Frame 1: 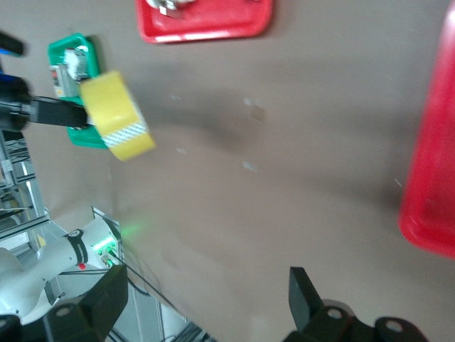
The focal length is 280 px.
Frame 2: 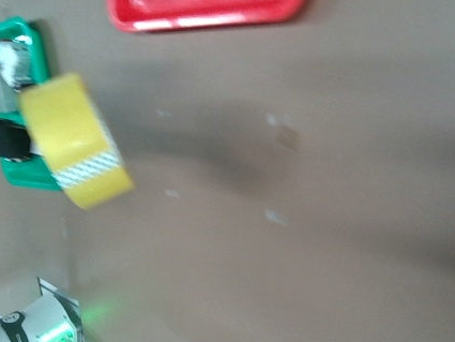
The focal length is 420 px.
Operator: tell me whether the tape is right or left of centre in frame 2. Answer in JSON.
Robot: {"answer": "left"}
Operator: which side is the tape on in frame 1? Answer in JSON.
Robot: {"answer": "left"}
